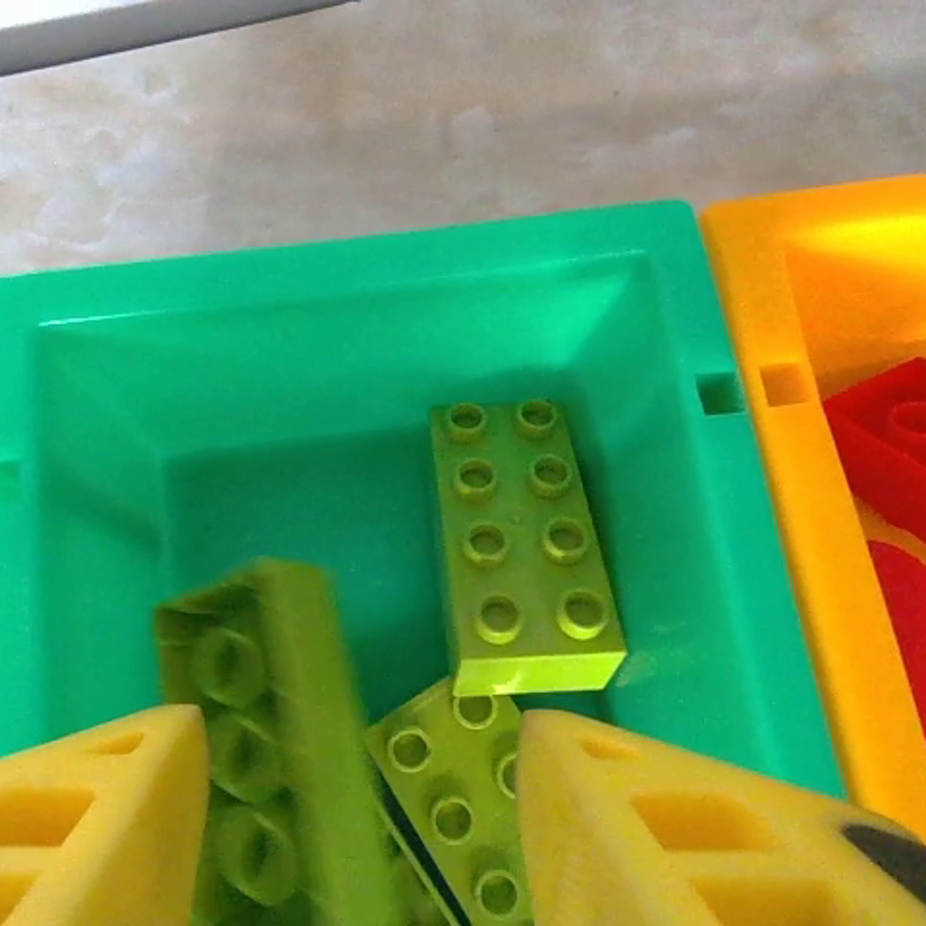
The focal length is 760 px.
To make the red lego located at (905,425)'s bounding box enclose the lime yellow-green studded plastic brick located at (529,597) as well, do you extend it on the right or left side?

left

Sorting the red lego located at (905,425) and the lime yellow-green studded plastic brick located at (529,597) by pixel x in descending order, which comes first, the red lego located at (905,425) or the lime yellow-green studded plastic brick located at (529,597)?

the red lego

